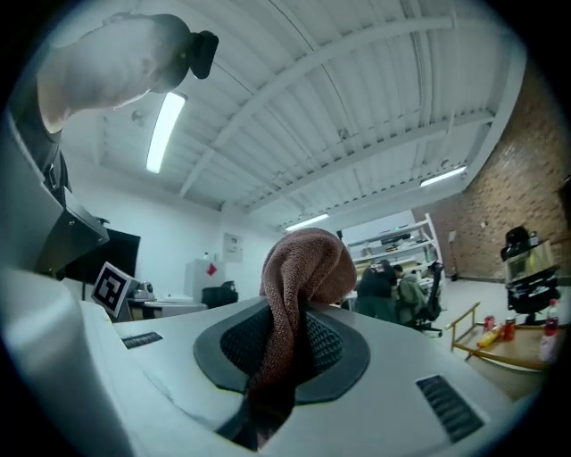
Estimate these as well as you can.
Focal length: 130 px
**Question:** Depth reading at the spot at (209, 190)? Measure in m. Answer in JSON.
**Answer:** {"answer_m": 3.32}

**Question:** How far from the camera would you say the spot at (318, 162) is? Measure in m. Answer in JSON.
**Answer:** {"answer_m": 2.41}

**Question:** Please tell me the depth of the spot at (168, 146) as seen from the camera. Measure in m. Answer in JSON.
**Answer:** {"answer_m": 1.84}

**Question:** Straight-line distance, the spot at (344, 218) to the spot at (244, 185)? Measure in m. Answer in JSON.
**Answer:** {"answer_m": 3.42}

